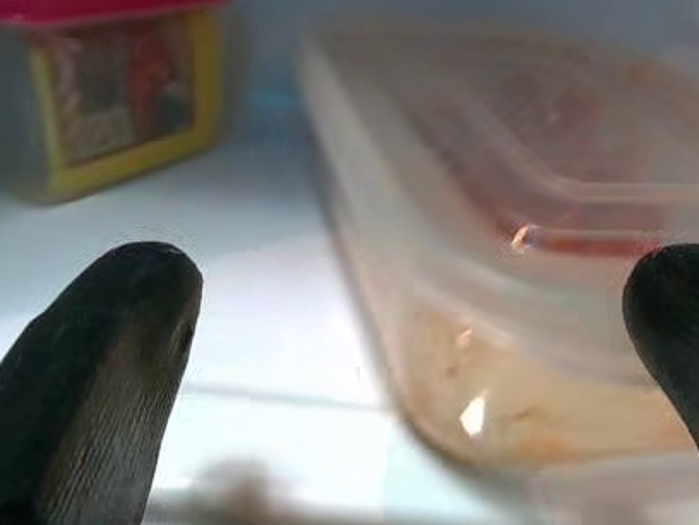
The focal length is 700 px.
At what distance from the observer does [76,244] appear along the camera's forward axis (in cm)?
21.4

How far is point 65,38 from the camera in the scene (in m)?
0.194

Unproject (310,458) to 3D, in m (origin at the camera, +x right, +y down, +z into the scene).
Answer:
(-0.008, 0.043, 0.154)

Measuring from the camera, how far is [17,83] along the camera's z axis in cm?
19.5

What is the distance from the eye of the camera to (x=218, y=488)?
0.479 ft

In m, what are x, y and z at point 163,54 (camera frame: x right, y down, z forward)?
(-0.061, -0.068, 0.221)

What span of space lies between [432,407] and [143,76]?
0.141m

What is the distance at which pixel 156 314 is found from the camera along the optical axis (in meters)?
0.083

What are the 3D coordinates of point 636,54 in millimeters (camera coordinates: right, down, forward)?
(120, -87, 281)

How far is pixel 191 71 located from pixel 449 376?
14.4 centimetres

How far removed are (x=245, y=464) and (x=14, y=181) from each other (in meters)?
0.129

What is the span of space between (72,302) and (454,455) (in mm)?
104

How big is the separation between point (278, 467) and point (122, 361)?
0.086 meters

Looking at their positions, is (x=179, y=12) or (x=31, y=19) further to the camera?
(x=179, y=12)

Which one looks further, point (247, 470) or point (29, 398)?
point (247, 470)

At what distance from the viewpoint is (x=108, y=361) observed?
0.069 meters

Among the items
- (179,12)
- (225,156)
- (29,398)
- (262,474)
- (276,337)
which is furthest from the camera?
(225,156)

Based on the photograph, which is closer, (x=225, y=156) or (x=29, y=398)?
(x=29, y=398)

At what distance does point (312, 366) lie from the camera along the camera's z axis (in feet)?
0.580

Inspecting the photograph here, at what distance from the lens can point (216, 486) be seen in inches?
5.76

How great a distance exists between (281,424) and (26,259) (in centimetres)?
9.9

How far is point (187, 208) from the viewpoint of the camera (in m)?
0.236

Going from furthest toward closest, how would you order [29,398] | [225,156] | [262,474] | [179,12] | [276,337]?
[225,156] > [179,12] > [276,337] > [262,474] > [29,398]
